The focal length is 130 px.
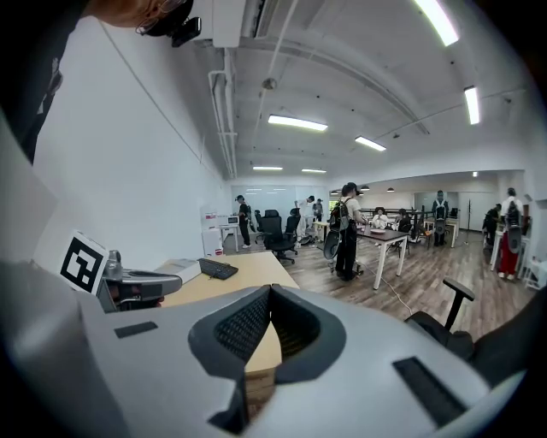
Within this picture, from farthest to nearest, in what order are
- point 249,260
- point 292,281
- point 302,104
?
1. point 302,104
2. point 249,260
3. point 292,281

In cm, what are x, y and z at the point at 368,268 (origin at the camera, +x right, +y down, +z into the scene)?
(174.5, 85.5, 198.1)

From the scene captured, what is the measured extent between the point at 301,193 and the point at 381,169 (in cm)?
329.2

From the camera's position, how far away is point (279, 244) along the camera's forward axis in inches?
99.48

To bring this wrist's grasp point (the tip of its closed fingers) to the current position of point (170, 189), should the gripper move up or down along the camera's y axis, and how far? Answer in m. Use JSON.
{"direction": "up", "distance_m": 0.374}

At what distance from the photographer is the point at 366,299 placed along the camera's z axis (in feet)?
4.075

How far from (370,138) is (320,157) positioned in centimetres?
228.6

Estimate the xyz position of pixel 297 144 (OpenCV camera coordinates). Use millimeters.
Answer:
(839, -2742, 4159)

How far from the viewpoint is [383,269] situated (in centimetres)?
184.9

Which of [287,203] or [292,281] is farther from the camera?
[287,203]

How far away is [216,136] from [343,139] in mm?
3860

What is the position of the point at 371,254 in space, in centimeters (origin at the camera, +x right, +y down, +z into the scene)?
(229.3, 77.4, 256.2)

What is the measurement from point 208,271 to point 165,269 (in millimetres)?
269

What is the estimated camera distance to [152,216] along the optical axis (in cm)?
79.9

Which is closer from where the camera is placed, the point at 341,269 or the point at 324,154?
the point at 341,269

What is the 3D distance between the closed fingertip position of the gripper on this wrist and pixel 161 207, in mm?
1294

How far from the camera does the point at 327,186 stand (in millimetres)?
5509

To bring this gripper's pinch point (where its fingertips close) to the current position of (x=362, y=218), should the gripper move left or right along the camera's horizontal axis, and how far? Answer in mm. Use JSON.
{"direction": "right", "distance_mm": 1268}

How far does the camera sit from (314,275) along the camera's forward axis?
2.005 m

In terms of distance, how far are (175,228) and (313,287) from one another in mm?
1891

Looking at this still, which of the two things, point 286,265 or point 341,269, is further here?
point 286,265

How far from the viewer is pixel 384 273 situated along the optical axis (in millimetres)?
1716

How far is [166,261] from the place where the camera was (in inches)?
36.66

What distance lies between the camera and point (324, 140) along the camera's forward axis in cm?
377.9

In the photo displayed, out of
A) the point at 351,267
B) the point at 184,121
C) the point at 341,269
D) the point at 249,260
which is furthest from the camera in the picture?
the point at 341,269

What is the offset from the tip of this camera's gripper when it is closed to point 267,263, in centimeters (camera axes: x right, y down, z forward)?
(-4.0, 26.4, 83.1)

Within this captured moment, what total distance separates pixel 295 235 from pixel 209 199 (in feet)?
6.793
